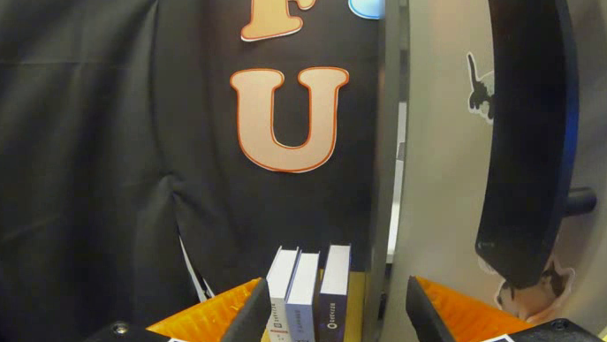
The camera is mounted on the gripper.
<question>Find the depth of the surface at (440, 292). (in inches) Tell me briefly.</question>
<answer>The surface at (440, 292) sits 4.6 in from the camera.</answer>
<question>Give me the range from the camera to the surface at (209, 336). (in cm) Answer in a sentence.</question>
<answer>The camera sees the surface at (209, 336) at a depth of 9.1 cm.</answer>
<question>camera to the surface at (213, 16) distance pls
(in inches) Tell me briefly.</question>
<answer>The surface at (213, 16) sits 27.4 in from the camera.</answer>
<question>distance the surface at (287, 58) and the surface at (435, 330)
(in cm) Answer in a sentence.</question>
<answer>The direct distance between the surface at (287, 58) and the surface at (435, 330) works out to 71.8 cm.</answer>
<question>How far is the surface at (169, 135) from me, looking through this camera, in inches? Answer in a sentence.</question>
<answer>The z-distance from the camera to the surface at (169, 135) is 29.8 in.</answer>
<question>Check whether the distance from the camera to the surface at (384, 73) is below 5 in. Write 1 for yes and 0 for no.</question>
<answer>0</answer>
